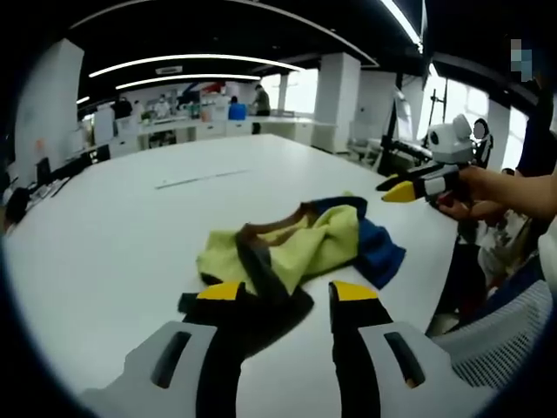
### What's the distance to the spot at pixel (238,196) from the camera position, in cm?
40 centimetres

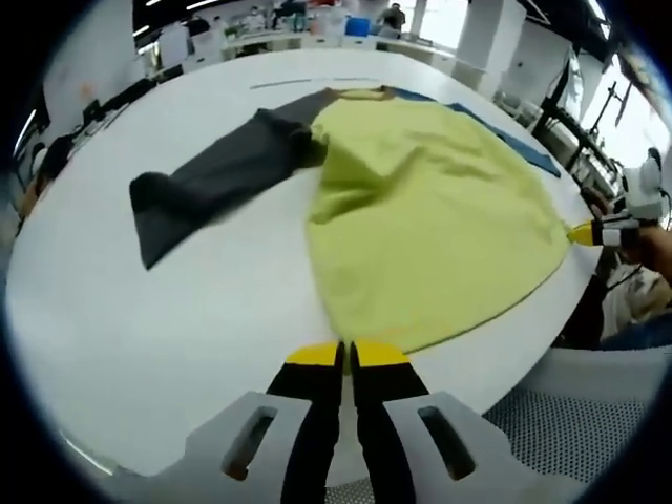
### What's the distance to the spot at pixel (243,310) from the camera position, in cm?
13 centimetres

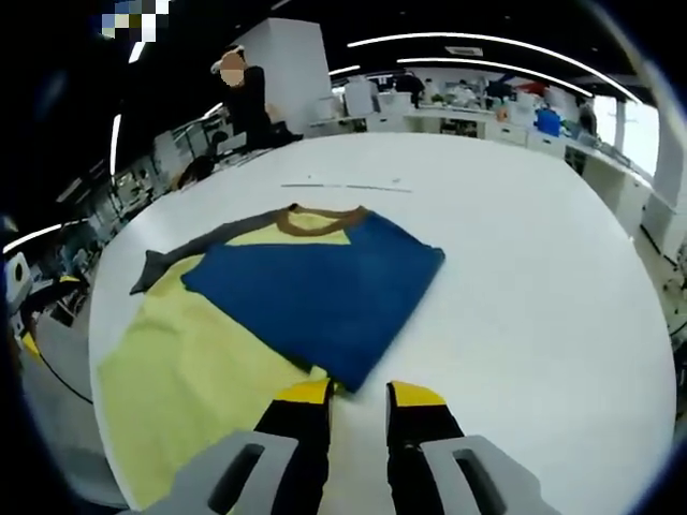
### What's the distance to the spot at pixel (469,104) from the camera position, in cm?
319 centimetres

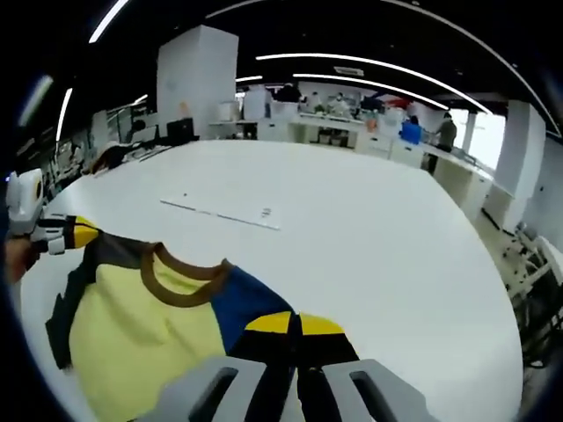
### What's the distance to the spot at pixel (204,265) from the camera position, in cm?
21 centimetres

